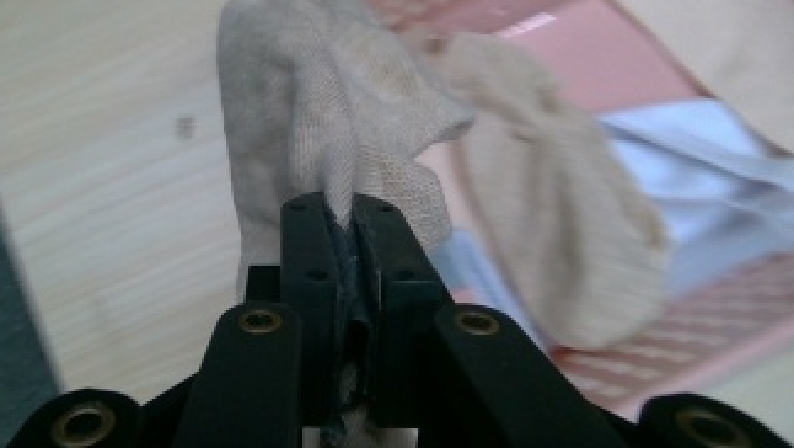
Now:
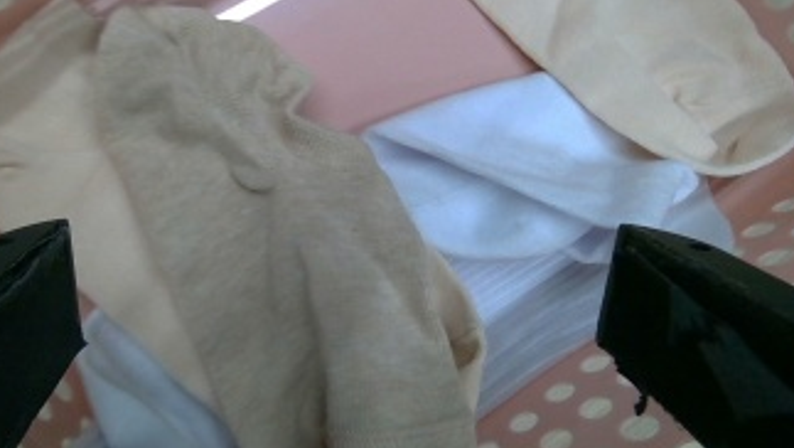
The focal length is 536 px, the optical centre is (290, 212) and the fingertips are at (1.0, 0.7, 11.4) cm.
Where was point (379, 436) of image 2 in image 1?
[609, 262]
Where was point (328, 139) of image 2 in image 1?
[574, 114]
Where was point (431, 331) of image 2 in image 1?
[635, 225]
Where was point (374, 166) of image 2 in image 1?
[599, 132]
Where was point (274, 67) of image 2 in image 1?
[539, 72]
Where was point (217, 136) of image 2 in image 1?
[507, 106]
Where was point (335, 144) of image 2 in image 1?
[578, 117]
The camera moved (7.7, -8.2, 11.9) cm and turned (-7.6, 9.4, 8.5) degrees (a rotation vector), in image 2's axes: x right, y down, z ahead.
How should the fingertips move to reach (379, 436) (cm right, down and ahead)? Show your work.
In image 1: (609, 262)
Lens distortion: small
With the camera's turn undone = (609, 262) rotated by (7.6, -9.4, -8.5) degrees = (499, 152)
Disparity in y = 152 - 436 = -284 px
Pixels from centre = 152 - 212 = -60 px
Depth = (focal length * move down - pixels from centre * move ahead) / disparity = (536 * (-8.2) - (-60) * 11.9) / (-284) = (-4395.2 - (-714)) / (-284) = -3681.2 / (-284) = 13.0 cm
Right of the camera = (x - centre x) * depth / focal length = (379 - 290) * 13.0 / 536 = 2.2 cm
Down from the camera = (y - centre y) * depth / focal length = (436 - 212) * 13.0 / 536 = 5.4 cm
From the fingertips = (right, down, depth) - fingertips = (2.2, 5.4, 13.0) - (1.0, 0.7, 11.4) = (1.2, 4.7, 1.6) cm
Between the fingers? no
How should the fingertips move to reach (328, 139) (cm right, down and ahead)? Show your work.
In image 1: (574, 114)
Lens distortion: small
With the camera's turn undone = (574, 114) rotated by (7.6, -9.4, -8.5) degrees = (456, 14)
Disparity in x = 456 - 328 = 128 px
Pixels from centre = 456 - 290 = 166 px
Depth = (focal length * move right - pixels from centre * move ahead) / disparity = (536 * 7.7 - 166 * 11.9) / 128 = (4127.2 - 1975.4) / 128 = 2151.8 / 128 = 16.8 cm
Right of the camera = (x - centre x) * depth / focal length = (328 - 290) * 16.8 / 536 = 1.2 cm
Down from the camera = (y - centre y) * depth / focal length = (139 - 212) * 16.8 / 536 = -2.3 cm
From the fingertips = (right, down, depth) - fingertips = (1.2, -2.3, 16.8) - (1.0, 0.7, 11.4) = (0.2, -3.0, 5.4) cm
Between the fingers? no
